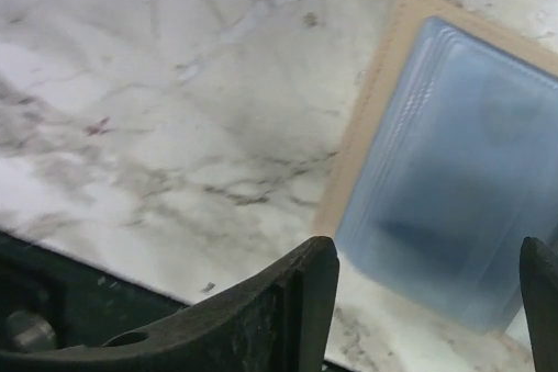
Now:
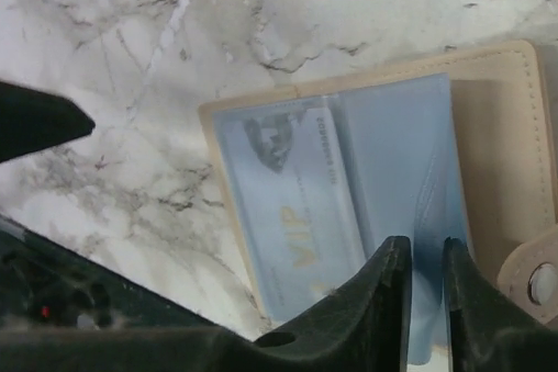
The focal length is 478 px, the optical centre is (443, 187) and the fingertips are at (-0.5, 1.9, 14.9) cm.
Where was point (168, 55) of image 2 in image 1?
[282, 14]
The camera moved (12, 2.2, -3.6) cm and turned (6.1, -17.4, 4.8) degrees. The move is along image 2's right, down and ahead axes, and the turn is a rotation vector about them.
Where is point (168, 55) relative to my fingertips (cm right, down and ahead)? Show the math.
Match in image 1: (282, 14)
Lens distortion: small
Corrected for the turn = (282, 14) rotated by (-6.1, 17.4, -4.8) degrees = (425, 85)
Shift in x = 425 − 168 = 257 px
Pixels from centre = 425 − 443 = -18 px
Depth = (focal length × move right − pixels from centre × move ahead) ÷ shift = (478 × 12 − (-18) × (-3.6)) ÷ 257 = (5736 − 64.8) ÷ 257 = 5671.2 ÷ 257 = 22.1 cm
Right of the camera ≈ -12.9 cm
Down from the camera ≈ -6.2 cm
From the fingertips = (right, down, depth) − fingertips = (-12.9, -6.2, 22.1) − (-0.5, 1.9, 14.9) = (-12.4, -8.1, 7.2) cm
If I closed now, would that point be between the fingertips? no
